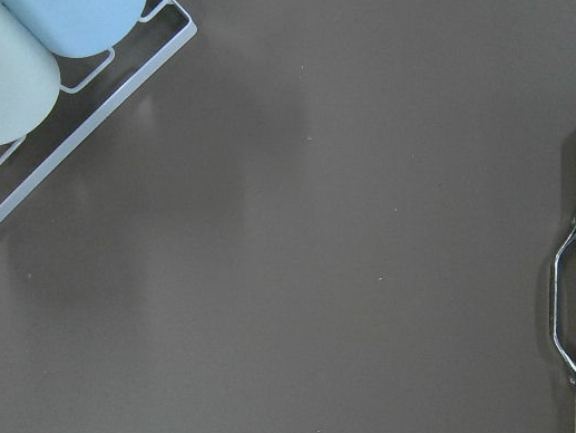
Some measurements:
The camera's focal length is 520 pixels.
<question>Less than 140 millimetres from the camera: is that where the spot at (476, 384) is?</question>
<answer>nope</answer>
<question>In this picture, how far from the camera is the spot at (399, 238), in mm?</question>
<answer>about 352 millimetres</answer>
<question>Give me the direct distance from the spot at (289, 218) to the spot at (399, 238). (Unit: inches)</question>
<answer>about 3.0 inches</answer>
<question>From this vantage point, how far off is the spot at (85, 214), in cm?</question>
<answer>about 38.0 centimetres</answer>
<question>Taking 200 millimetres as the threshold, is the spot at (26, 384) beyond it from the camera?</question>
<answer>yep</answer>
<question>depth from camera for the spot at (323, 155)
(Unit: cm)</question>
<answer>about 36.5 centimetres</answer>
